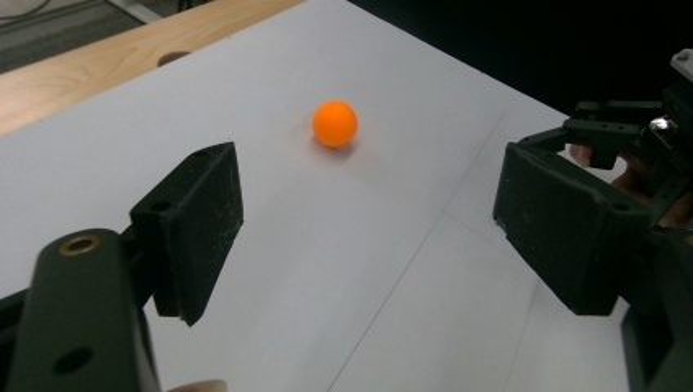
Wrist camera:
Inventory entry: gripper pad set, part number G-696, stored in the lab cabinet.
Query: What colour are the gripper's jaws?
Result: Black or very dark grey
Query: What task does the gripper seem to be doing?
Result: Reaching to pick up a small ball
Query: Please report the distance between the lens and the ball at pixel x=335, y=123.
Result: 29.7cm
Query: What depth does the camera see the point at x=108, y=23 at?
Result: 151.7cm
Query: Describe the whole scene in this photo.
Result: A dark two-jaw gripper is open over a white surface with a small orange ball on it. Thin lines run across the white surface, and a strip of light wood shows at the upper left. Part of a person's hand can be seen at the right edge.
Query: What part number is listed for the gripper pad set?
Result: The part number listed for the gripper pad set is G-696.
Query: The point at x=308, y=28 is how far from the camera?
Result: 44.5cm
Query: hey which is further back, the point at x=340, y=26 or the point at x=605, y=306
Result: the point at x=340, y=26
